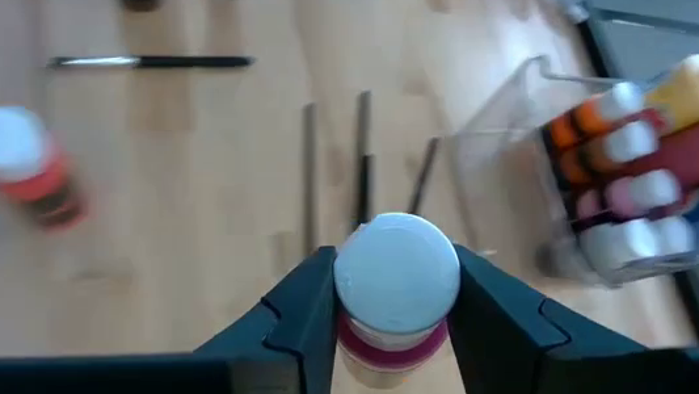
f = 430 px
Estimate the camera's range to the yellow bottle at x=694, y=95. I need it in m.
0.314 metres.

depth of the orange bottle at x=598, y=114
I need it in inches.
13.7 inches.

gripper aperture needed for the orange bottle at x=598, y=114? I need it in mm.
30 millimetres.

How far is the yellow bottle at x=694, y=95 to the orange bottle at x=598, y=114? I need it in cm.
6.3 centimetres.

